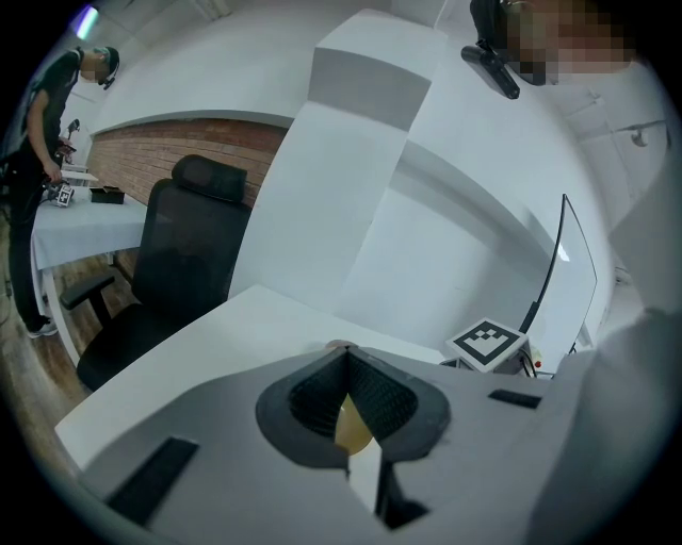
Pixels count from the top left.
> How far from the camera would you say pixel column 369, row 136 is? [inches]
Approximately 17.9 in.
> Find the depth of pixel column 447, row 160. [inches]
Approximately 18.8 in.
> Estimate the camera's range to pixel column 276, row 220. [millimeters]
Approximately 514 mm.
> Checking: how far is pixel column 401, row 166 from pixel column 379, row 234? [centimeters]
Approximately 33.5 cm.
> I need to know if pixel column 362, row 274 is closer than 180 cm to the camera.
Yes.
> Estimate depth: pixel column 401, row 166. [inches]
Approximately 24.8 in.
